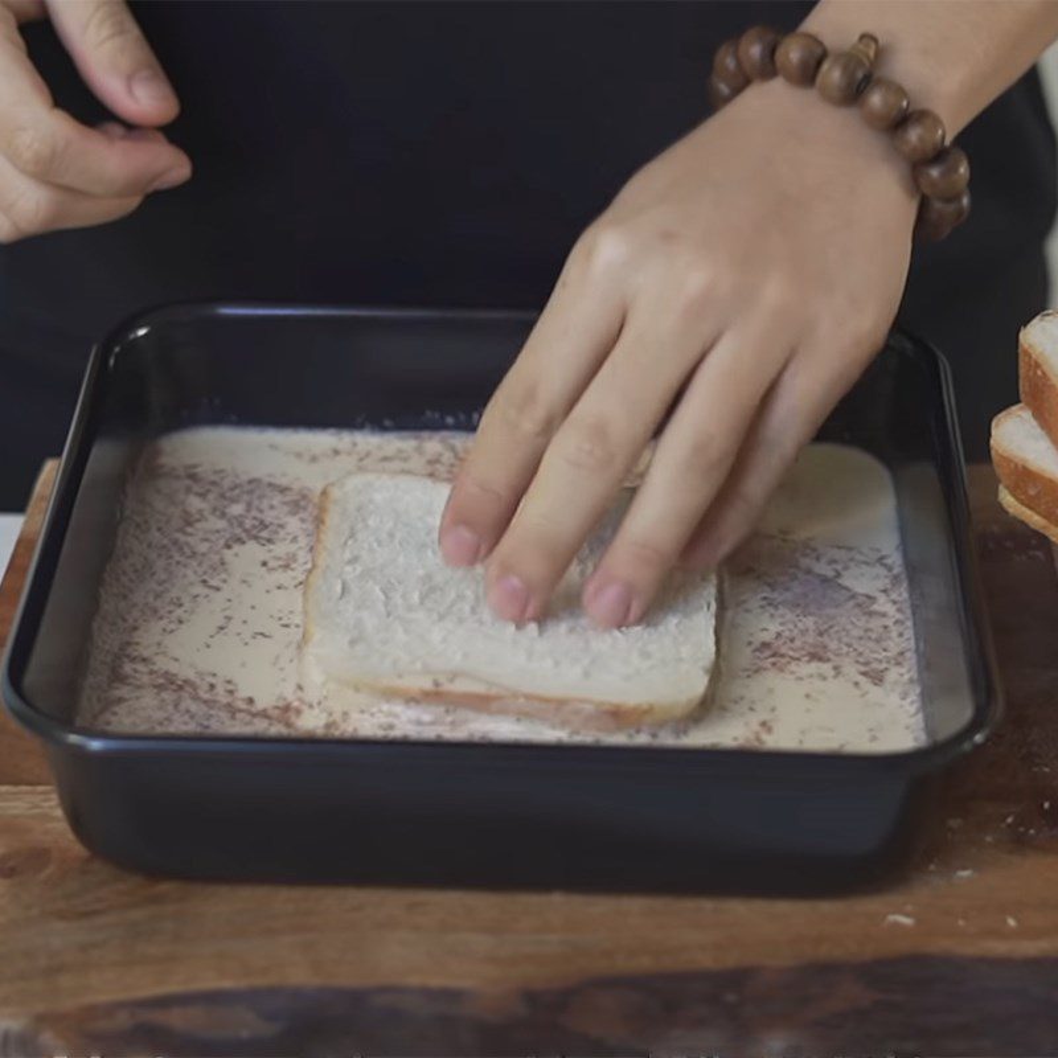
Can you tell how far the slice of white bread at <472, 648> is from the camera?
Approx. 780 mm.
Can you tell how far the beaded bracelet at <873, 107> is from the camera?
Approx. 767 mm.
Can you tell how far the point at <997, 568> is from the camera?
Approx. 853 mm.
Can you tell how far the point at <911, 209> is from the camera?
Approx. 780 mm.
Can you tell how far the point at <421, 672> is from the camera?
Approx. 774 mm.
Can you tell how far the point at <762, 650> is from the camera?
Approx. 803 mm.
